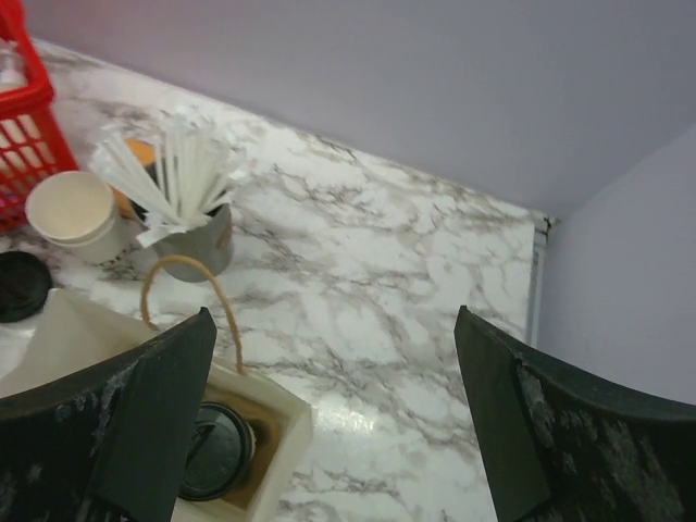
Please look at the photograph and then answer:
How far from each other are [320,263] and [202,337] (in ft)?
1.699

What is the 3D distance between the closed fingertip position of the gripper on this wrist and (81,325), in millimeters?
296

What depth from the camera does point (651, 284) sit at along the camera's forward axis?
1.711 feet

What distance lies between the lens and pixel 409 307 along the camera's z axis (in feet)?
2.147

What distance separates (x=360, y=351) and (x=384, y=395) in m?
0.069

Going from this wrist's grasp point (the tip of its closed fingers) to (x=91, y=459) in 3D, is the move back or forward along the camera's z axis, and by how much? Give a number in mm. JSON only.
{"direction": "back", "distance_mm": 71}

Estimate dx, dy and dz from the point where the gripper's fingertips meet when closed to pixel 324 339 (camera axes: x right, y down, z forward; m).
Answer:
(-0.032, 0.090, 0.462)

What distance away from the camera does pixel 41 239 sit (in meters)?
0.586

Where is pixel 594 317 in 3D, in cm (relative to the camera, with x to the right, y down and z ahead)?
(34.8, 7.7, 60.6)

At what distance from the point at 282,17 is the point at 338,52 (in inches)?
3.37

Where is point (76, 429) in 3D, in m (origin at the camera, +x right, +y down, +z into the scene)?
(-0.048, 0.029, 0.074)

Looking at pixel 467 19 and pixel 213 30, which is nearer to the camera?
pixel 467 19

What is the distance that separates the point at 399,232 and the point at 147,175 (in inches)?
15.14

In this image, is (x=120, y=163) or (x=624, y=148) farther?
(x=624, y=148)

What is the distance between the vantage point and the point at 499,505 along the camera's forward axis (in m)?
0.106

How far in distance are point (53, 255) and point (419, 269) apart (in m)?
0.528

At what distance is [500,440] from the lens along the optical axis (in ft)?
0.339

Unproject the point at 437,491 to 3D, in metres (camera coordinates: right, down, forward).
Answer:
(0.115, 0.303, 0.564)

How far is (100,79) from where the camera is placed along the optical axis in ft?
2.305

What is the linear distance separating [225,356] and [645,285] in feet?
1.807

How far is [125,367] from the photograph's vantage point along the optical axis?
0.093 m

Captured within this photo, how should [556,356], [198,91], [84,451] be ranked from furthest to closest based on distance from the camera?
[198,91] > [556,356] > [84,451]

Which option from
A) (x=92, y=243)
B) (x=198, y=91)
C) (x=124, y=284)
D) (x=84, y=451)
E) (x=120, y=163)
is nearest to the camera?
(x=84, y=451)

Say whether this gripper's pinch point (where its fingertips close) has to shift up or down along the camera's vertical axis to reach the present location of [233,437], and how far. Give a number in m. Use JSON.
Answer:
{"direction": "down", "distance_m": 0.150}

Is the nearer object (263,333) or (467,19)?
(467,19)

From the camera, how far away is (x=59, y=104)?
0.671 meters

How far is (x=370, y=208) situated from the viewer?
2.322ft
